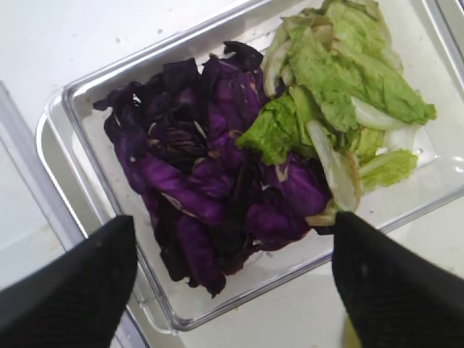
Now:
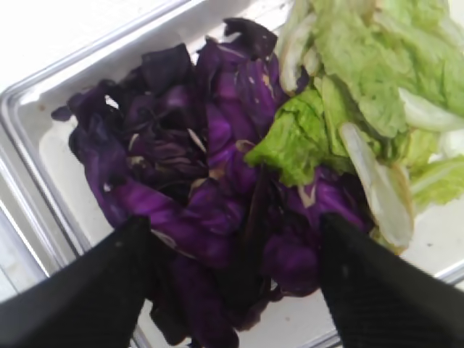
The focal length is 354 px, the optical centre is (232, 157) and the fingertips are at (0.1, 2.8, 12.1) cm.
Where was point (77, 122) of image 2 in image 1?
[112, 112]
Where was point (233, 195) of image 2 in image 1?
[225, 170]
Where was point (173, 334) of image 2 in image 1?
[175, 273]
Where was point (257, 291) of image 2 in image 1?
[241, 245]
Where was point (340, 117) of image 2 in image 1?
[307, 116]
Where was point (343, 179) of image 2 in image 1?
[309, 163]
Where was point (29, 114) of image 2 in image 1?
[80, 103]
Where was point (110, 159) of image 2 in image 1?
[135, 139]
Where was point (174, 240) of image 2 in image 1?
[180, 202]
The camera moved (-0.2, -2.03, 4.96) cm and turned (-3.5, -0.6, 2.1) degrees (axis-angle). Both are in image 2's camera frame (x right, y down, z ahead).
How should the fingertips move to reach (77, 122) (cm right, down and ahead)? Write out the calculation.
Match in image 1: (112, 112)
Lens distortion: small
Without the rotation = (112, 112) rotated by (3.5, 0.6, -2.1) degrees = (113, 94)
Shift in x = 113 - 77 = 36 px
Pixels from centre = 113 - 232 = -119 px
Depth = (focal length * move right - pixels from centre * move ahead) / shift = (354 * (-0.2) - (-119) * 4.96) / 36 = (-70.8 - (-590.24)) / 36 = 519.44 / 36 = 14.4 cm
Right of the camera = (x - centre x) * depth / focal length = (77 - 232) * 14.4 / 354 = -6.3 cm
Down from the camera = (y - centre y) * depth / focal length = (122 - 157) * 14.4 / 354 = -1.4 cm
Offset = (right, down, depth) - fingertips = (-6.3, -1.4, 14.4) - (0.1, 2.8, 12.1) = (-6.4, -4.2, 2.3) cm
Between the fingers? no
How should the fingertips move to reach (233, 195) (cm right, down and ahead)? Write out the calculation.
Match in image 1: (225, 170)
Lens distortion: small
Without the rotation = (225, 170) rotated by (3.5, 0.6, -2.1) degrees = (229, 149)
Shift in y = 149 - 195 = -46 px
Pixels from centre = 149 - 157 = -8 px
Depth = (focal length * move down - pixels from centre * move ahead) / shift = (354 * (-2.03) - (-8) * 4.96) / (-46) = (-718.62 - (-39.68)) / (-46) = -678.94 / (-46) = 14.8 cm
Right of the camera = (x - centre x) * depth / focal length = (233 - 232) * 14.8 / 354 = 0.0 cm
Down from the camera = (y - centre y) * depth / focal length = (195 - 157) * 14.8 / 354 = 1.6 cm
Offset = (right, down, depth) - fingertips = (0.0, 1.6, 14.8) - (0.1, 2.8, 12.1) = (-0.1, -1.2, 2.7) cm
Between the fingers? no
